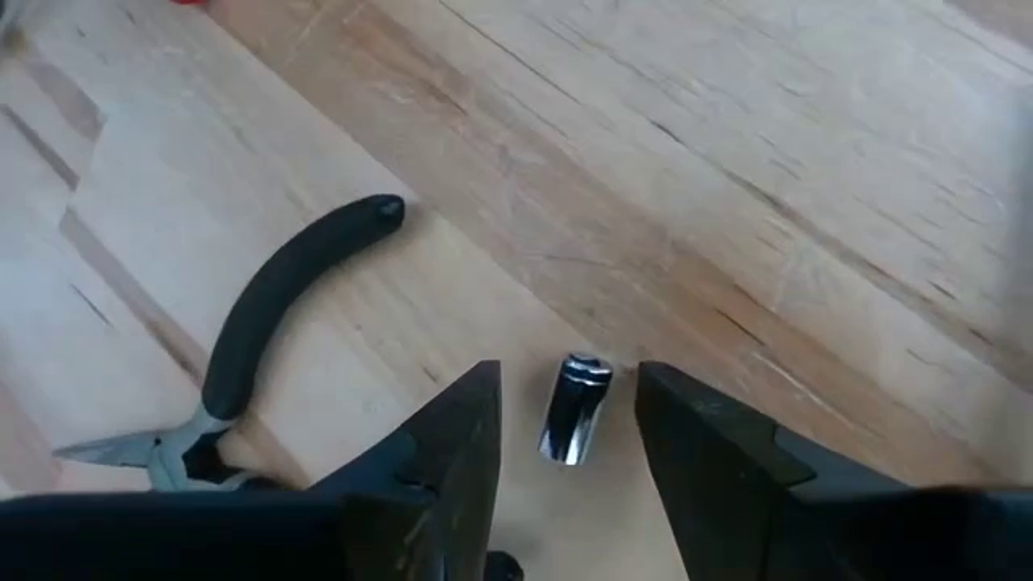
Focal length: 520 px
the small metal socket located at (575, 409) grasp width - 1 cm
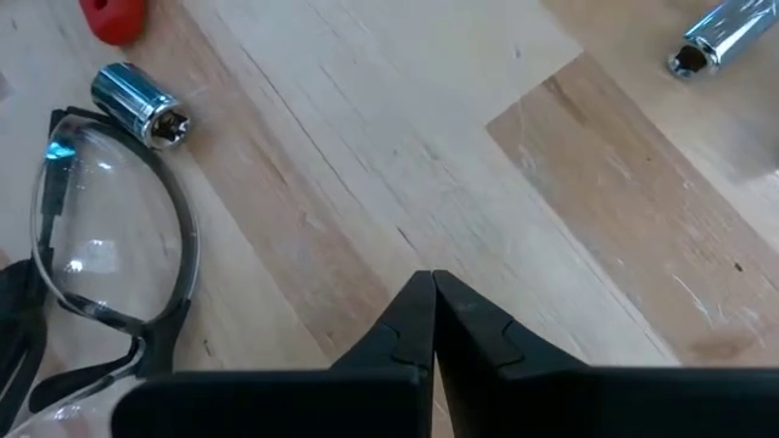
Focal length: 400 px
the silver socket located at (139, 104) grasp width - 2 cm
